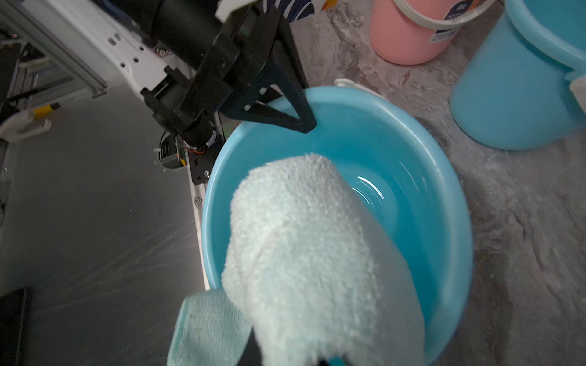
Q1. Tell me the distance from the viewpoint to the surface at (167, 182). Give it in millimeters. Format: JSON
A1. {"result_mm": 426}

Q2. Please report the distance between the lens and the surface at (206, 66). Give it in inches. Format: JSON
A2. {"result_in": 4.6}

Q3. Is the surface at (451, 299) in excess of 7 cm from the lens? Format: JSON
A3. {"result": true}

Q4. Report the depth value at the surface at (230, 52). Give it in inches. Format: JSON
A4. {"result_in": 4.5}

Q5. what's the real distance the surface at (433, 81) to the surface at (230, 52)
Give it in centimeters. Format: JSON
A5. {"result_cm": 50.2}

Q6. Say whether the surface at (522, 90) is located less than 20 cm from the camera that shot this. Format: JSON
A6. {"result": false}

